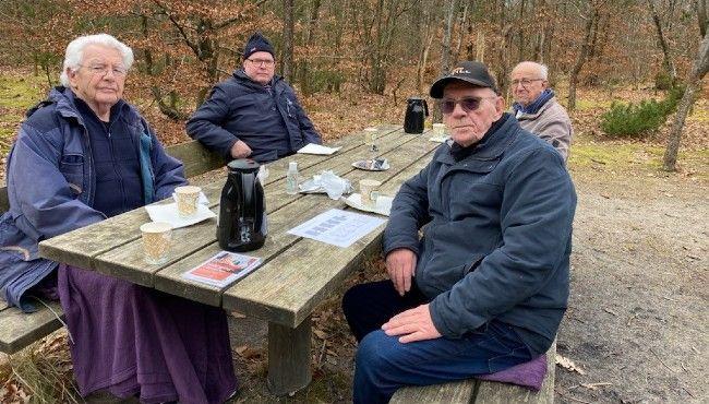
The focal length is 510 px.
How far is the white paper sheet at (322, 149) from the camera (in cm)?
425.0
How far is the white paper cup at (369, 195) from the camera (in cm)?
280.7
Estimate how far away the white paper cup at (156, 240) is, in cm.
195.9
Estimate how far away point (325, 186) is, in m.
3.02
